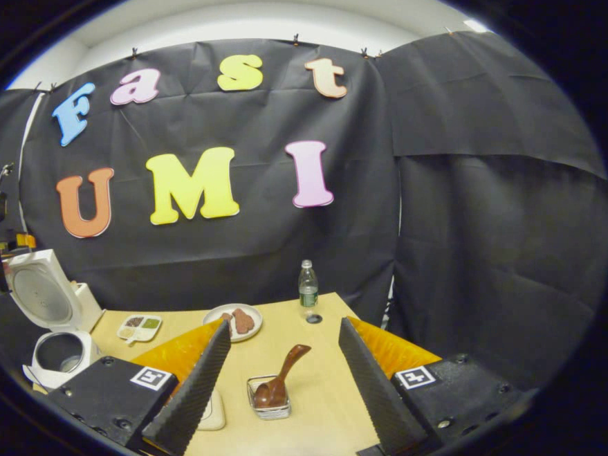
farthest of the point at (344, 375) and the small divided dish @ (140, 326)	the small divided dish @ (140, 326)
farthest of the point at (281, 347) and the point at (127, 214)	the point at (127, 214)
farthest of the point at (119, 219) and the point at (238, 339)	the point at (119, 219)
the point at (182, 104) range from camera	692 millimetres
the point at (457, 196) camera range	752 millimetres
